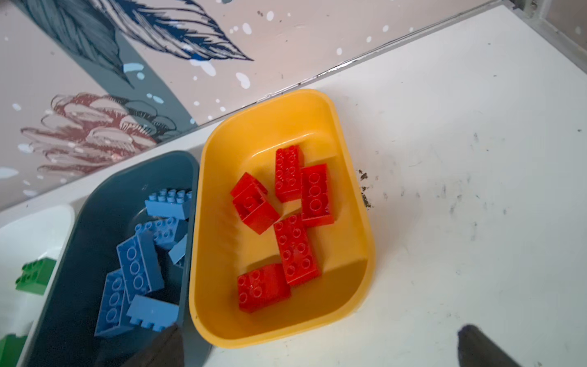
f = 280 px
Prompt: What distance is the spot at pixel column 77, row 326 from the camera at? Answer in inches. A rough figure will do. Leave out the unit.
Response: 12

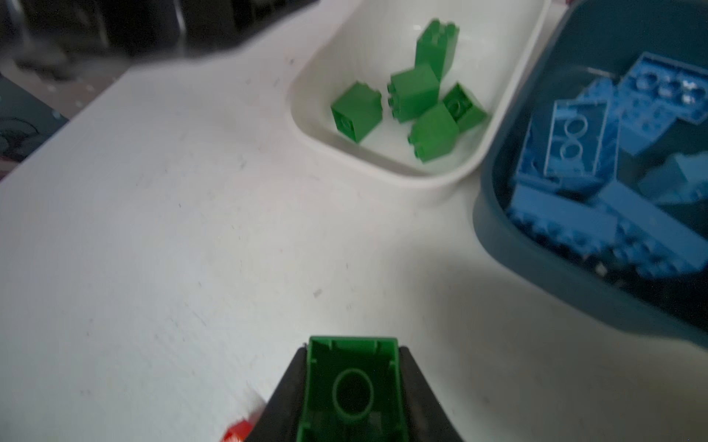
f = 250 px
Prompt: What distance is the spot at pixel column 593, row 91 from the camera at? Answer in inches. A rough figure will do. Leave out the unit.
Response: 8

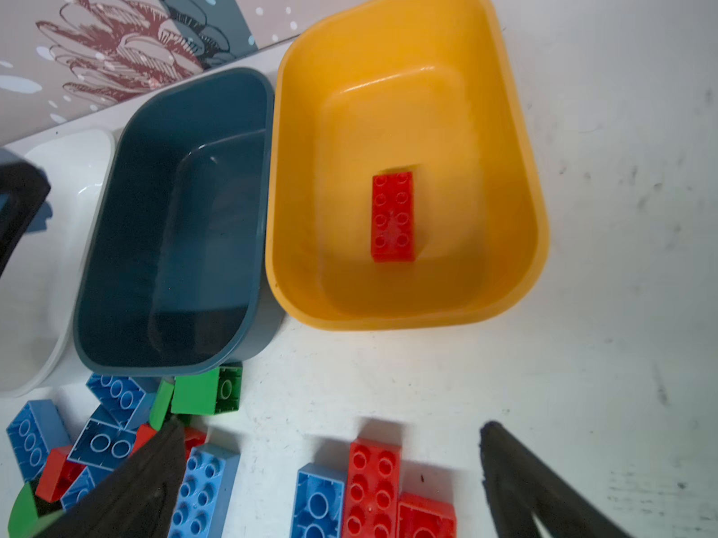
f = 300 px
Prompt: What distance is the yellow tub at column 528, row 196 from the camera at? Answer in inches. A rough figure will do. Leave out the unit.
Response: 7

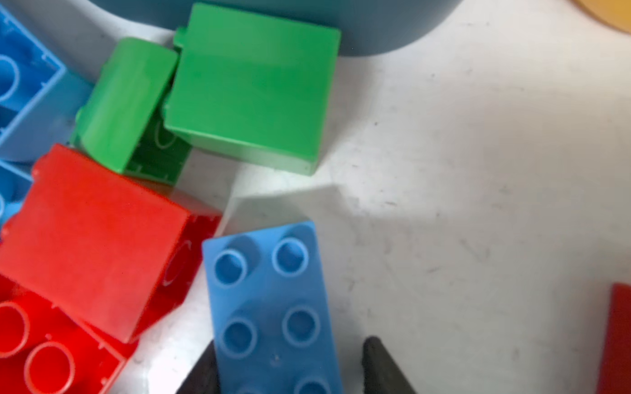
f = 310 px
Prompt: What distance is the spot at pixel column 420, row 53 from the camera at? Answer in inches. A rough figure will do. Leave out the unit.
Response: 4

